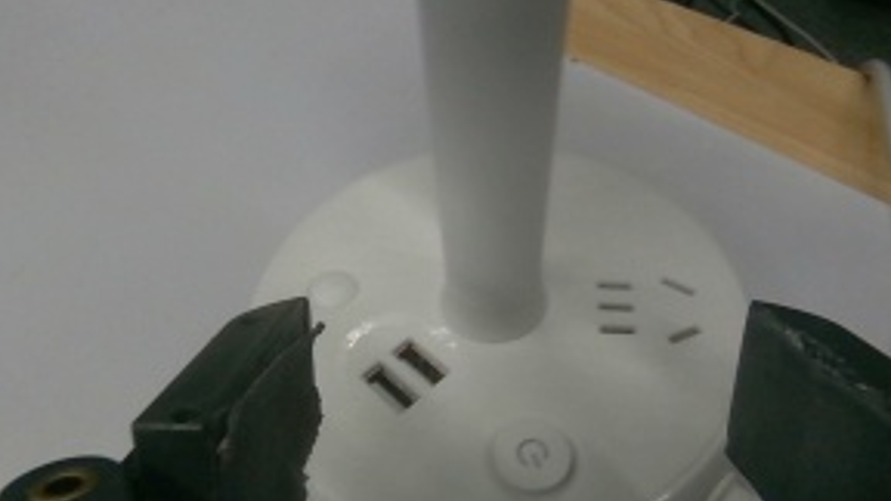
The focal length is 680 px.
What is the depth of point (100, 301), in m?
0.200
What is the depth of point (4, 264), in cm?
21.2
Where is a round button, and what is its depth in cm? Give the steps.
Pixel: (533, 456)
Opposite edges: (493, 456), (573, 456)
Span in pixels = 573 − 493 = 80 px
Physical span ≈ 1.6 cm
Distance = focal length × physical span / span in pixels = 680 × 1.6 / 80 = 13.6 cm
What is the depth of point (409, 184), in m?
0.182
